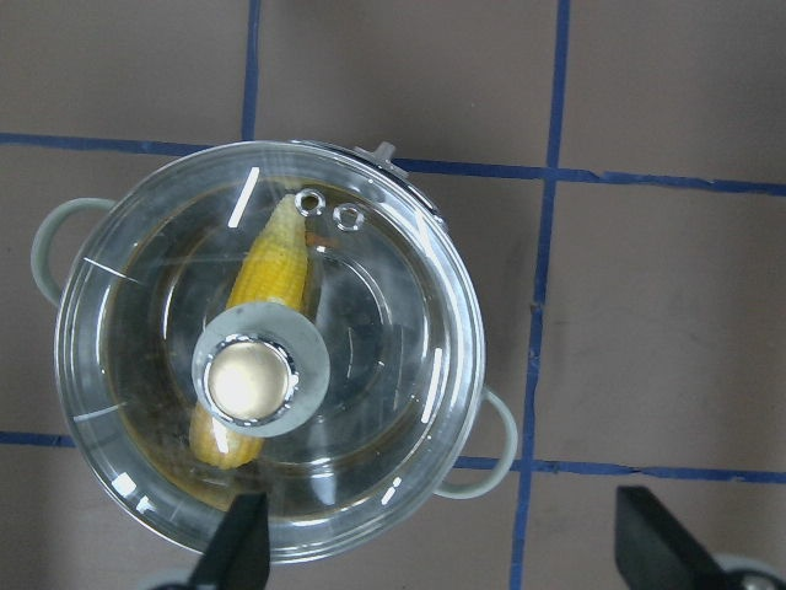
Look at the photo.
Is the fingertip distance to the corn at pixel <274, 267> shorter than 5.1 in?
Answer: No
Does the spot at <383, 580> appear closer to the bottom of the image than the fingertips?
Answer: Yes
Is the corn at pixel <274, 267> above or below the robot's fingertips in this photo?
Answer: Above
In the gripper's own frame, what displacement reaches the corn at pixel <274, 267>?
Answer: 3.5 in left, 2.1 in up, 8.3 in forward
